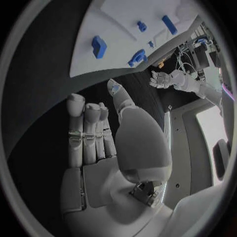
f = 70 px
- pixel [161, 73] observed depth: 366 mm
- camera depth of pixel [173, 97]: 2076 mm
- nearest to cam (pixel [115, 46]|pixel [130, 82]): Pixel [115, 46]
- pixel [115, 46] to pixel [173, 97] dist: 3063 mm
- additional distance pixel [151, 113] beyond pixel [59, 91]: 1291 mm
